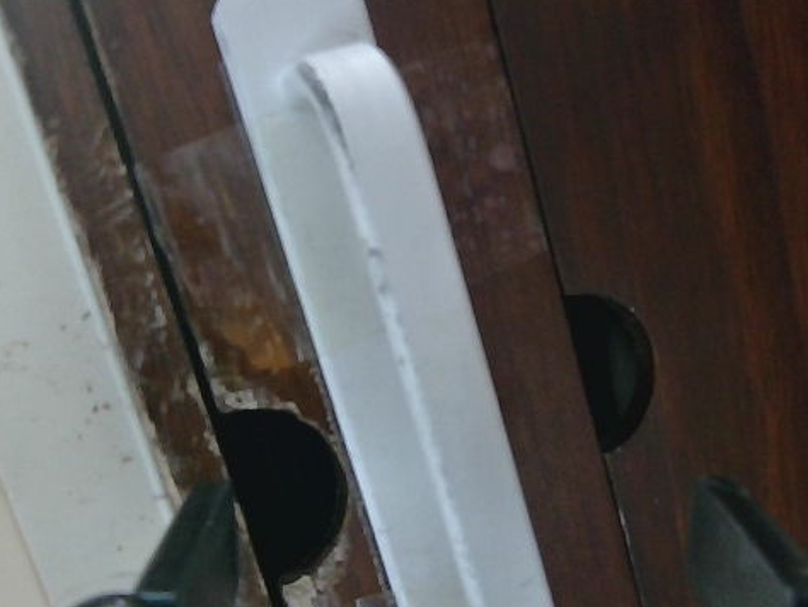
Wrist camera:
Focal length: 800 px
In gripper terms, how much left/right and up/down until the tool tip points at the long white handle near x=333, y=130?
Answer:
2.2 centimetres left / 6.9 centimetres up
